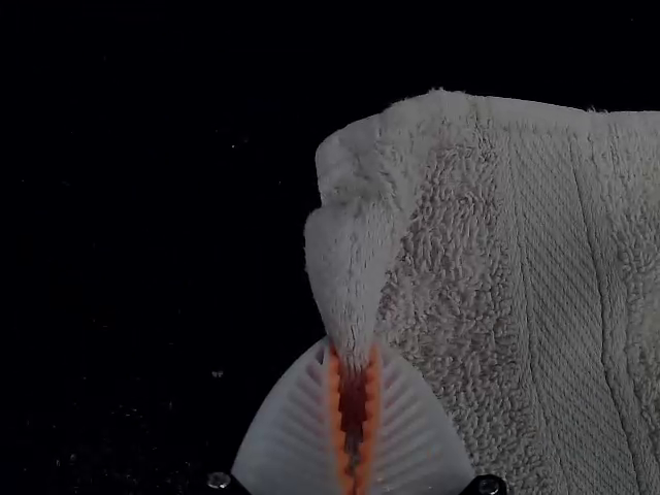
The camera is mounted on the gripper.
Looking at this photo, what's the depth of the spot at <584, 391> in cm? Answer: That's 15.7 cm.
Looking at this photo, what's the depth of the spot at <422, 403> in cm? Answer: That's 11.3 cm.
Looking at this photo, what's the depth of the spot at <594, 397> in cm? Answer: That's 15.7 cm.
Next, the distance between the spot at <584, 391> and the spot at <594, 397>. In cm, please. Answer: It comes to 0.4 cm.
